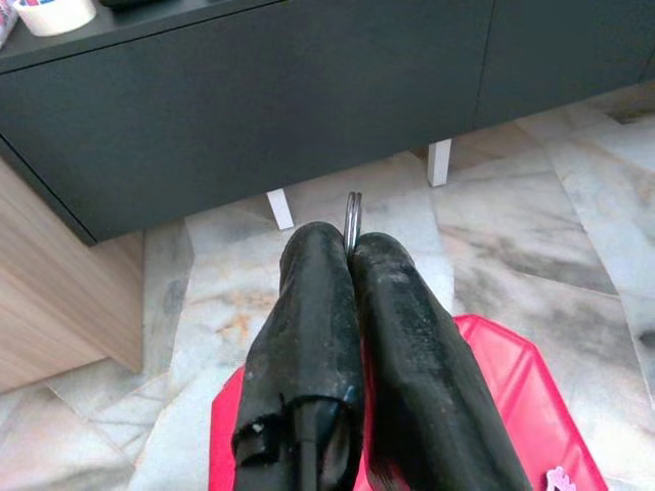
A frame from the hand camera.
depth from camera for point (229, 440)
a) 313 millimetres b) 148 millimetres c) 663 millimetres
a

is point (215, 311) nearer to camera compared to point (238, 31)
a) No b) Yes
a

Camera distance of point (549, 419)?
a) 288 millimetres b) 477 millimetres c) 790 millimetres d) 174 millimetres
a

